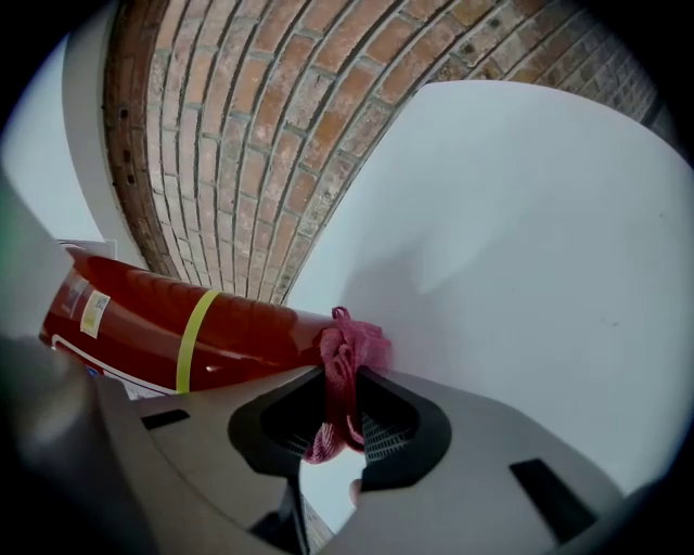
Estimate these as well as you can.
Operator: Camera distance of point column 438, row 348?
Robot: 9.6 centimetres
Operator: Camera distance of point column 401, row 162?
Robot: 18.3 centimetres
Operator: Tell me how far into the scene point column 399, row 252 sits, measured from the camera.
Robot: 15.4 centimetres
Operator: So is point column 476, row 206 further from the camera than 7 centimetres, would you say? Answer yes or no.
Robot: yes
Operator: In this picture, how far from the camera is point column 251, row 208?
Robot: 37.6 centimetres
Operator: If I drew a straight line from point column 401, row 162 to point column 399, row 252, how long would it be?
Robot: 13.8 centimetres
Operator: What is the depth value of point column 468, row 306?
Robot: 8.6 centimetres
